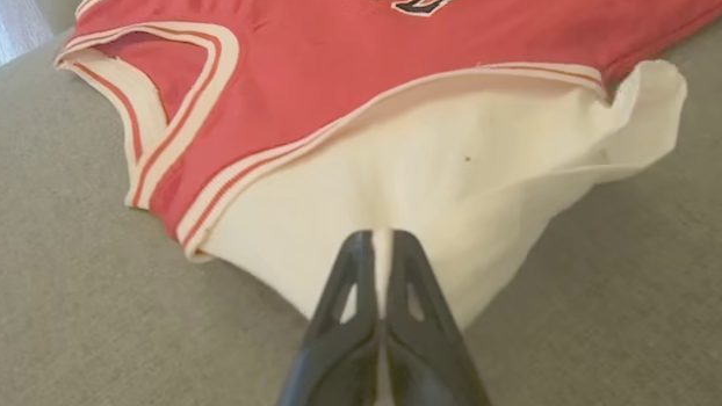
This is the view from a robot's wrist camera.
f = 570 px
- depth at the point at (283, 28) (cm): 28.7
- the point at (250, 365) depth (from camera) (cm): 18.9
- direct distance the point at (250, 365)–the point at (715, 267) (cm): 15.4
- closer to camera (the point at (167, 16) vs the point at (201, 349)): point at (201, 349)
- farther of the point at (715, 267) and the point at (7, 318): point at (7, 318)
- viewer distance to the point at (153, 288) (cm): 21.6
